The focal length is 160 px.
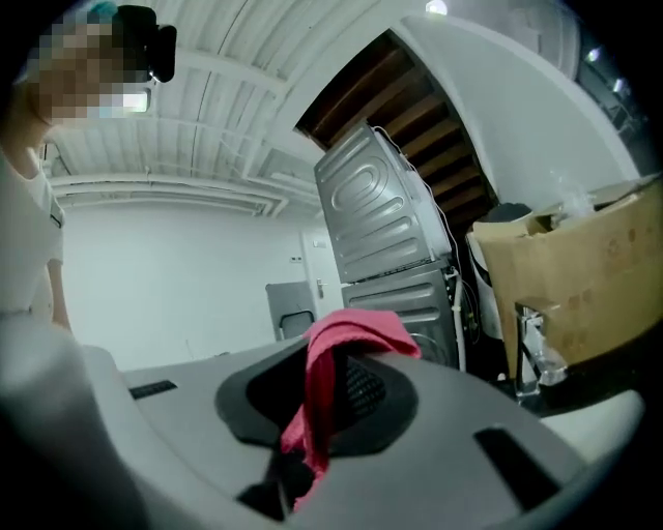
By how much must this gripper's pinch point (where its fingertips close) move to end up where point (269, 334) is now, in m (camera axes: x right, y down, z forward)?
(-0.670, 0.848, 1.742)

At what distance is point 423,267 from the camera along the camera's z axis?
526 millimetres

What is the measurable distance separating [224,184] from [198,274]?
110.6cm

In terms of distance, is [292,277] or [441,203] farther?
[292,277]

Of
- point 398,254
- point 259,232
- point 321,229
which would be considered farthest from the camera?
point 321,229

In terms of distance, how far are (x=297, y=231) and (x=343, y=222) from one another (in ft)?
6.380

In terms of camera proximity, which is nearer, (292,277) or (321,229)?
(292,277)

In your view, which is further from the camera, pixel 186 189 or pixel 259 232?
pixel 259 232

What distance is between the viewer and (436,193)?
146.3cm

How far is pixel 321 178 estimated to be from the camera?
927 mm

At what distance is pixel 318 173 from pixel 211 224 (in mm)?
1692

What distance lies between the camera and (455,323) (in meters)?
0.438

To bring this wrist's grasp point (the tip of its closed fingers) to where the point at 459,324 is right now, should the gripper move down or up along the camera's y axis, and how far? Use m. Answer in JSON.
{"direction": "down", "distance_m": 0.159}

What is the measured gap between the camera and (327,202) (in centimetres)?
89.3

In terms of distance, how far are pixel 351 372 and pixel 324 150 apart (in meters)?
1.860

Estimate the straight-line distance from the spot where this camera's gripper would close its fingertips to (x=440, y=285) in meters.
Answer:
0.566

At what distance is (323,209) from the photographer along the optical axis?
3.019ft

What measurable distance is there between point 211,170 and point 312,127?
4.410 ft

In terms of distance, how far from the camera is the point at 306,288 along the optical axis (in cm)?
221.5

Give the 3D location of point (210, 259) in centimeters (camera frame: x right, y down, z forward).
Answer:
(-138.1, -6.4, 169.4)

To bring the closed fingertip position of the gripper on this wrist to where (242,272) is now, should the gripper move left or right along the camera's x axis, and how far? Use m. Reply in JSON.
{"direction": "left", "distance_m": 1.028}

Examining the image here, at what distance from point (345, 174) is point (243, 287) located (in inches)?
68.35

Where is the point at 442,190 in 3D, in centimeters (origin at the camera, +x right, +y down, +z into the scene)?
(134.3, -82.5, 140.9)

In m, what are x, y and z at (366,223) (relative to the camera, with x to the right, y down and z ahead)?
(0.202, -0.195, 0.706)

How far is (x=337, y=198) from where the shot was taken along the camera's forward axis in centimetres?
83.6

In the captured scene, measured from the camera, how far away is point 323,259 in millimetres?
2809

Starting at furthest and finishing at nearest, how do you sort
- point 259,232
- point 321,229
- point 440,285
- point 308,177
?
point 321,229 → point 259,232 → point 308,177 → point 440,285
